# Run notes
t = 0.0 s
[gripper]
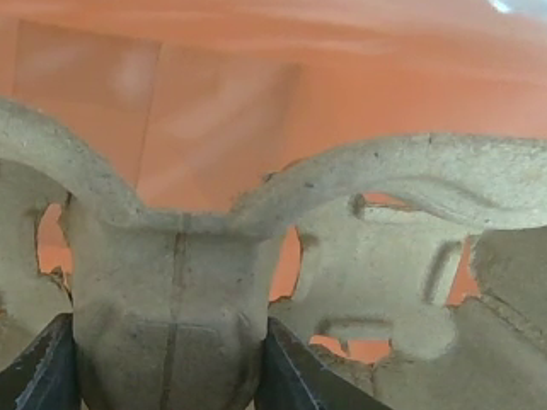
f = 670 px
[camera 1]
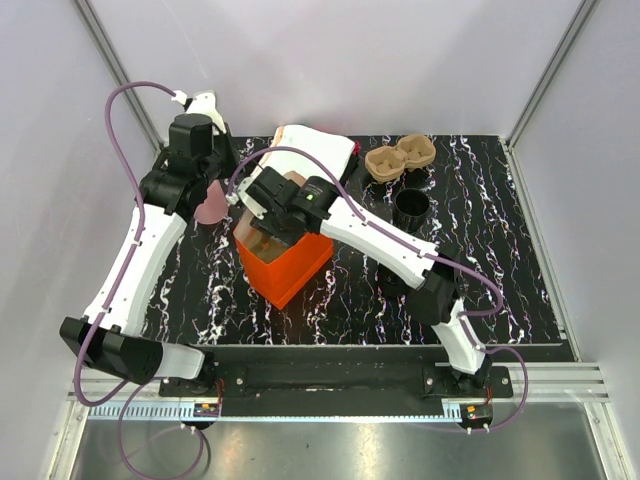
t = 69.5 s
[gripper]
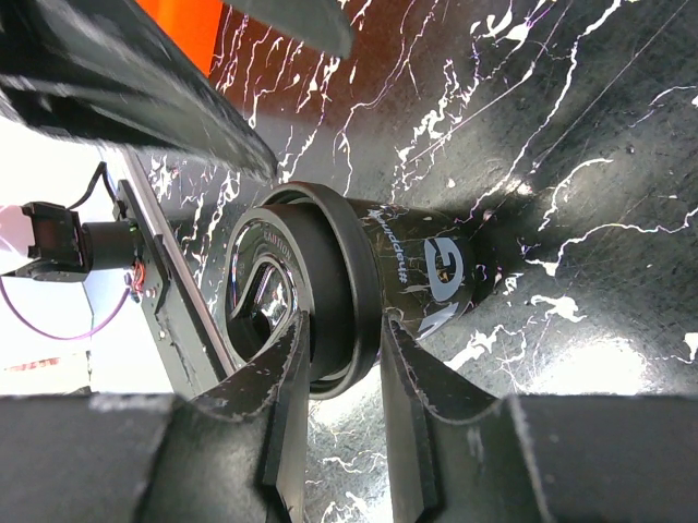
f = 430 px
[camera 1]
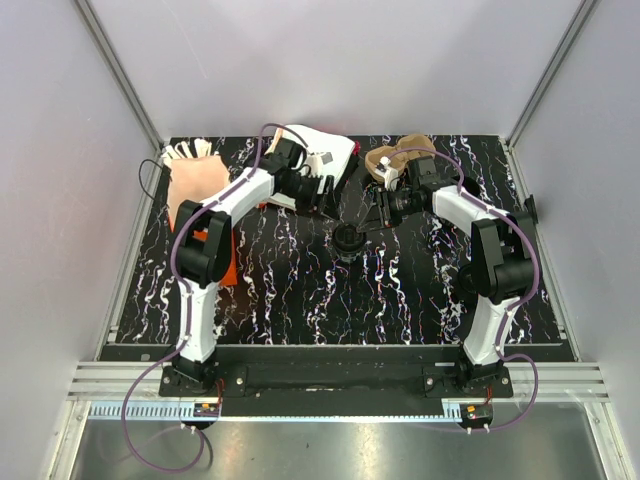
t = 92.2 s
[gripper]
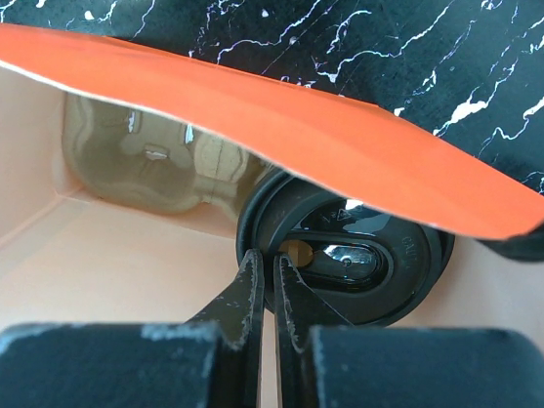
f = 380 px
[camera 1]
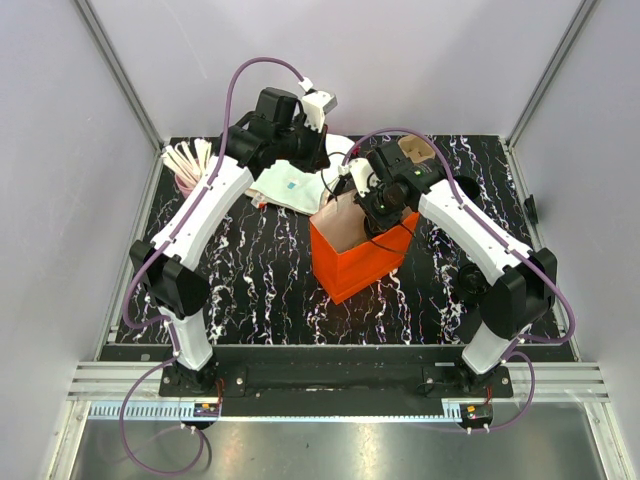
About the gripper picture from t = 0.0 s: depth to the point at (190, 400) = 0.127 meters
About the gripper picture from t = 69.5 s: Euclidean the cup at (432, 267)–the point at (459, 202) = 0.062 meters
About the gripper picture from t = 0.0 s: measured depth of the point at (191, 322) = 0.120 meters
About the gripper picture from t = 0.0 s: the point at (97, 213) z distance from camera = 0.111 meters
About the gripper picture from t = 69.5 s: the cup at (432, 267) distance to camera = 0.175 meters
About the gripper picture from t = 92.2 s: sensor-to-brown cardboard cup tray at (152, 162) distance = 0.300 meters
